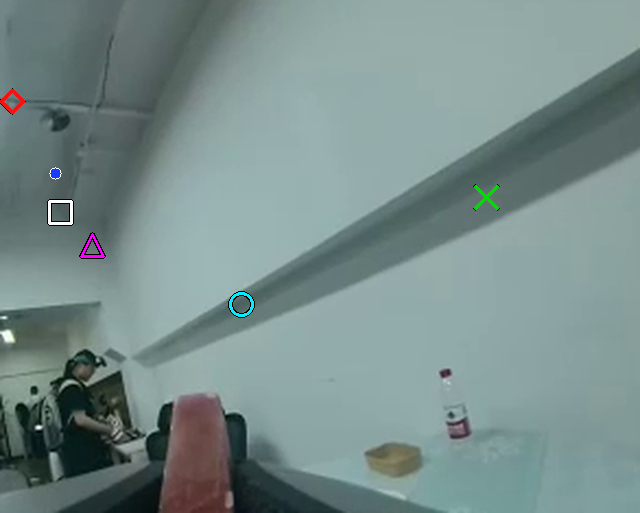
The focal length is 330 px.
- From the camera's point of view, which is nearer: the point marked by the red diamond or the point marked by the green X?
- The point marked by the green X
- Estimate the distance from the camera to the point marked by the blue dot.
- Approximately 2.41 m
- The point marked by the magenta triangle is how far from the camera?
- Approximately 2.98 m
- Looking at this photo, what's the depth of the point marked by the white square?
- Approximately 2.84 m
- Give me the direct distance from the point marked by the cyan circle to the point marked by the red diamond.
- Approximately 2.14 m
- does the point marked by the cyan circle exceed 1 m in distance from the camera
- Yes
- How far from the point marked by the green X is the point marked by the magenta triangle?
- Approximately 3.49 m
